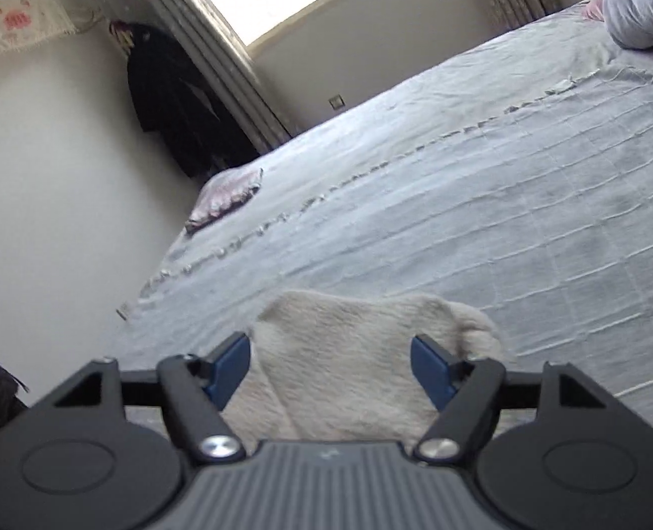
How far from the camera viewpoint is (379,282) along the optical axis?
496 millimetres

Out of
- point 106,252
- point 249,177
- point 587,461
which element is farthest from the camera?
point 106,252

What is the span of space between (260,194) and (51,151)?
125.5cm

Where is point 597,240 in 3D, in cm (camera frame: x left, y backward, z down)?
(-29.3, -32.6, -2.4)

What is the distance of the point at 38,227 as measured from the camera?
129.6 cm

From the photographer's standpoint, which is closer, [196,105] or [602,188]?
[602,188]

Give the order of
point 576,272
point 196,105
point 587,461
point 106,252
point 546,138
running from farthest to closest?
point 196,105 → point 106,252 → point 546,138 → point 576,272 → point 587,461

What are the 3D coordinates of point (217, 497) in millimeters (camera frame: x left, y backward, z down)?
(16, -46, 35)

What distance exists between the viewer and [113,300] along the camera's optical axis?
5.126 ft

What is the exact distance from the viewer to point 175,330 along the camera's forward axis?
0.76 metres

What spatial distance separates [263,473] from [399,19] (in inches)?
93.46

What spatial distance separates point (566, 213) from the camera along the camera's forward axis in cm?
38.2

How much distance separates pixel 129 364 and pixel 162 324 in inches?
5.05

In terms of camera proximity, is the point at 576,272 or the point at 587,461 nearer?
the point at 587,461

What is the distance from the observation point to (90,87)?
1.72 meters

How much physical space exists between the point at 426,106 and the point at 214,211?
2.445 ft

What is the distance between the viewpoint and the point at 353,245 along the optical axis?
23.76 inches

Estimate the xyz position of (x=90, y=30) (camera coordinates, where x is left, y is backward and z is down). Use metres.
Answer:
(1.590, -1.750, -1.551)

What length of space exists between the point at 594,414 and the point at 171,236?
7.229ft

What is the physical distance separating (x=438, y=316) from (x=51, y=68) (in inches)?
92.02

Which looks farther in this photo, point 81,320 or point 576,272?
point 81,320

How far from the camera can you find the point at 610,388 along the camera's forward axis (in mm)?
224

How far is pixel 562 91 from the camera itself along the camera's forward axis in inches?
22.22
